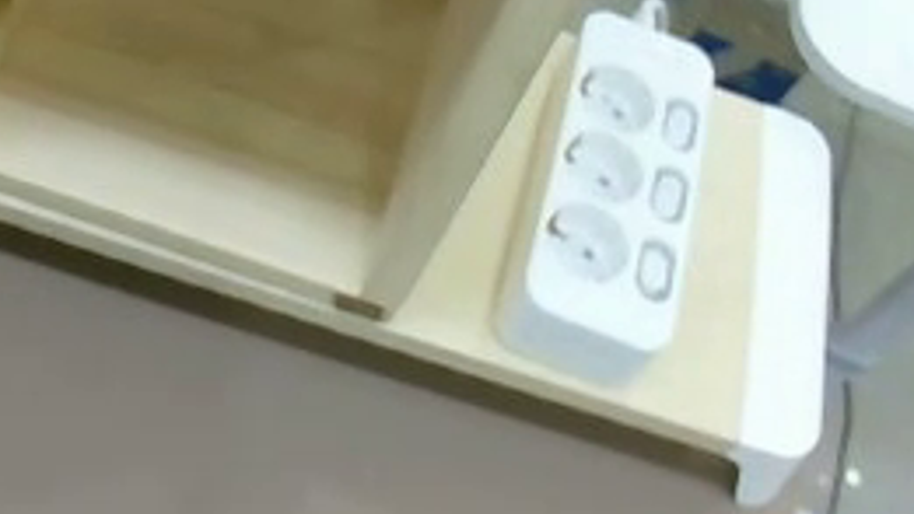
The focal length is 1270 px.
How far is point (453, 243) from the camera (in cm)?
56.1
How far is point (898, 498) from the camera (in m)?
1.622
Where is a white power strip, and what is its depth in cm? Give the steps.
Pixel: (604, 246)
Edges: (545, 179), (696, 212)
Span in the image = √((696 − 545)² + (212 − 179)²) = 155 px
Physical span ≈ 7.0 cm
Depth = focal length × physical span ÷ span in the image = 1270 × 7.0 ÷ 155 = 57.4 cm
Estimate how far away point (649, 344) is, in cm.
50.8
